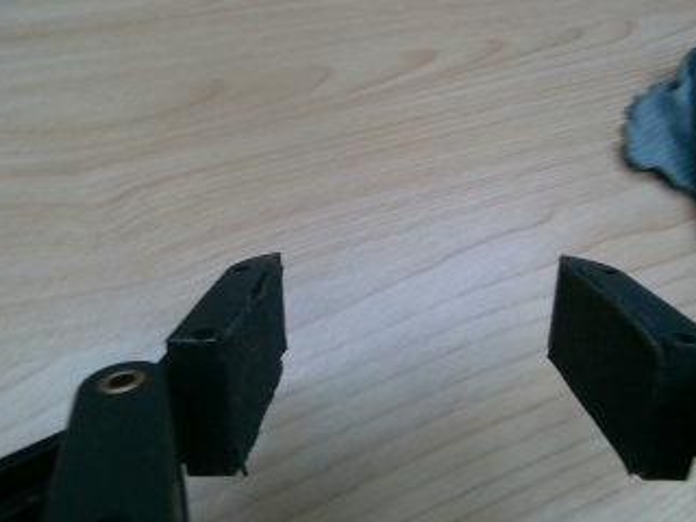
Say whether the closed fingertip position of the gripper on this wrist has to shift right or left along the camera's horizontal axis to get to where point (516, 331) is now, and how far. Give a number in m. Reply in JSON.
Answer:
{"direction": "right", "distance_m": 0.033}

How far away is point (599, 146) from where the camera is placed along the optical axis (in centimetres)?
18.2

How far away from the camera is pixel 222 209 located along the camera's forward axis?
0.149 metres

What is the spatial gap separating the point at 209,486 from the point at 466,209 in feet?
0.364

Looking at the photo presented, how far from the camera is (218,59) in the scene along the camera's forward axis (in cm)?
18.8

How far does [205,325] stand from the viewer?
0.071 m

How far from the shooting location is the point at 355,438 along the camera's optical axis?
0.378ft

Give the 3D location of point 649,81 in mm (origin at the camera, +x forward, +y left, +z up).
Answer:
(209, -139, 83)

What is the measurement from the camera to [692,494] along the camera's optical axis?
0.110 metres

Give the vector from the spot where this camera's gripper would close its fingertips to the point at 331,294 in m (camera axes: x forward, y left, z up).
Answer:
(0.024, 0.021, -0.003)

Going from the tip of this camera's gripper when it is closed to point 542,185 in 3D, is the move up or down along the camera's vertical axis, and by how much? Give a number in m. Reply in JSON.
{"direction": "up", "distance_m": 0.034}

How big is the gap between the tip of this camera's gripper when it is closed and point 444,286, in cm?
3.2

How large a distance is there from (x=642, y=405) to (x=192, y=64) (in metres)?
0.184

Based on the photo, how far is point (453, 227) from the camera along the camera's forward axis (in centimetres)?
15.3

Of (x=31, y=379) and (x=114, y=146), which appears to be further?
(x=114, y=146)

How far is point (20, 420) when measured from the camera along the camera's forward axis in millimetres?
111

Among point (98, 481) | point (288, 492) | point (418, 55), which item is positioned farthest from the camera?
point (418, 55)

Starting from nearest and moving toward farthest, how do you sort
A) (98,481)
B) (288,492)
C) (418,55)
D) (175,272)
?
(98,481) < (288,492) < (175,272) < (418,55)

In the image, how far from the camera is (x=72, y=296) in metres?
0.129

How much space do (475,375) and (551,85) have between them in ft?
0.462

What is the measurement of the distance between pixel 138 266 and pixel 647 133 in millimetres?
196

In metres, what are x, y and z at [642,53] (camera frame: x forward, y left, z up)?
(0.221, -0.144, 0.101)

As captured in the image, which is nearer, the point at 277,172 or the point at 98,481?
the point at 98,481

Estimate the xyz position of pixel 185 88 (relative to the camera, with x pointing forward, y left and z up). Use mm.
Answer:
(177, 60, 64)

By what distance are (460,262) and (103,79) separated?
0.144 metres

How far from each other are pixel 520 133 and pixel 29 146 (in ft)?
0.567

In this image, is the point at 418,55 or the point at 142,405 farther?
the point at 418,55
